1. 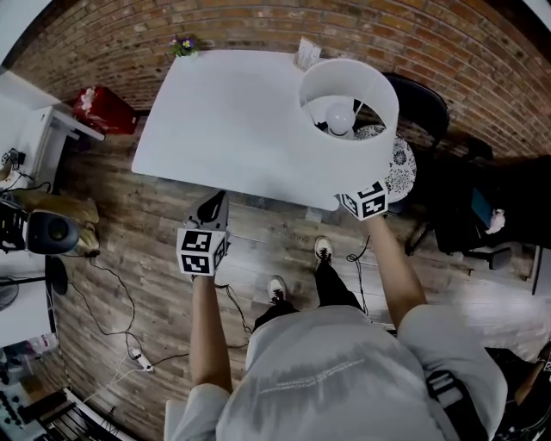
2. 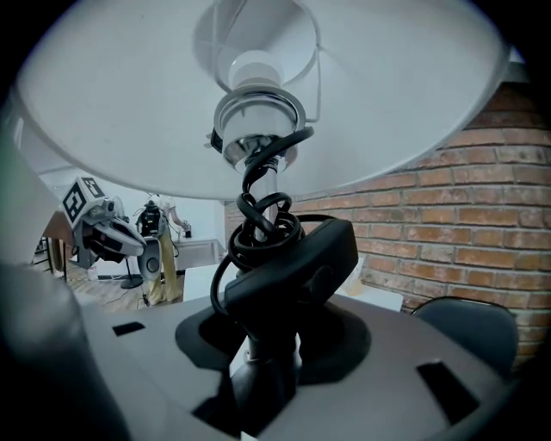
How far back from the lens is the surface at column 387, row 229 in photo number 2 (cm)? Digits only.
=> 37.5
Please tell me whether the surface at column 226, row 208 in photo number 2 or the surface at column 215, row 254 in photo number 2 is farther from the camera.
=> surface at column 226, row 208 in photo number 2
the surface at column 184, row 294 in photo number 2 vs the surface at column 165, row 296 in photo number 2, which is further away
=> surface at column 165, row 296 in photo number 2
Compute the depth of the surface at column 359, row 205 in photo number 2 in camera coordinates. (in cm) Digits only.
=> 45.5
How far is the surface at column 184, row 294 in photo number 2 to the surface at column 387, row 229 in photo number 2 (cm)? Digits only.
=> 76.4
